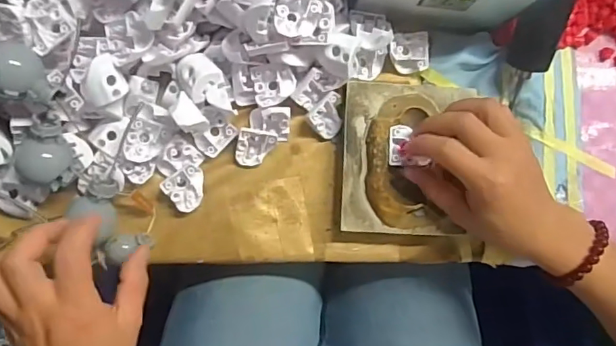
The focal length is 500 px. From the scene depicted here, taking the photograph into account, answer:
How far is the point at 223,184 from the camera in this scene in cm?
39.1

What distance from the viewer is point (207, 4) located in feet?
1.14

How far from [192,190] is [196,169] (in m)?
0.02

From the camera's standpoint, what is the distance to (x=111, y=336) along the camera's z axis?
1.026ft

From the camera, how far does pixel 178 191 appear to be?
38.1cm

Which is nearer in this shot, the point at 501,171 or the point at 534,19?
the point at 501,171

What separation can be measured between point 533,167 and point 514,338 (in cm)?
62.6

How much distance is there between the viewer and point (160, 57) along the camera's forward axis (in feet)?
1.16

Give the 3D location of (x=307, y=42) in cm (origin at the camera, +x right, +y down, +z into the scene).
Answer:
(0.0, -9.5, 36.1)

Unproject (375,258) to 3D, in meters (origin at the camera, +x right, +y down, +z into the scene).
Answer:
(0.055, 0.069, 0.404)

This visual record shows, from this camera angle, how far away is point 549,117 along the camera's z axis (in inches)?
16.54

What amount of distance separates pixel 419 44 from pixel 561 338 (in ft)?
2.01

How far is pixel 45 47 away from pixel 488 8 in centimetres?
31.8

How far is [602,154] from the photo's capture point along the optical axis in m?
0.42

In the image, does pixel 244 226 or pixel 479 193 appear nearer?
pixel 479 193

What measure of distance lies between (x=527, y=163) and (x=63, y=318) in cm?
31.2

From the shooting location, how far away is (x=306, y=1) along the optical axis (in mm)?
348

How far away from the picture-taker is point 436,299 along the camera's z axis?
0.45m

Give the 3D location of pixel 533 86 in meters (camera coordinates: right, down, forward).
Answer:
(0.189, -0.072, 0.418)

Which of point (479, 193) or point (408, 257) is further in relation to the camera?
point (408, 257)

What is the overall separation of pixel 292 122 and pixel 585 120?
0.833 ft
